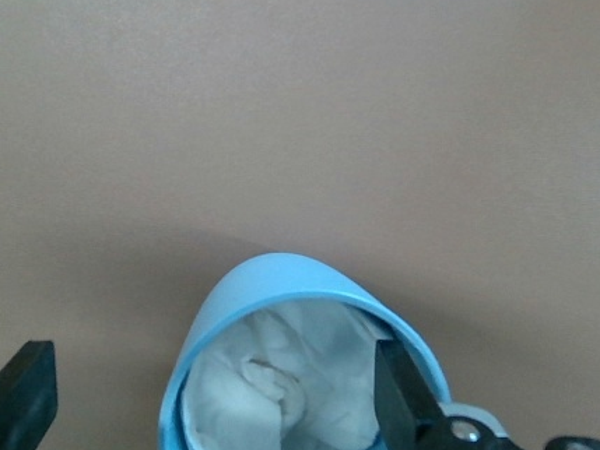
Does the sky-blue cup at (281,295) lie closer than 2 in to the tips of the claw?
Yes

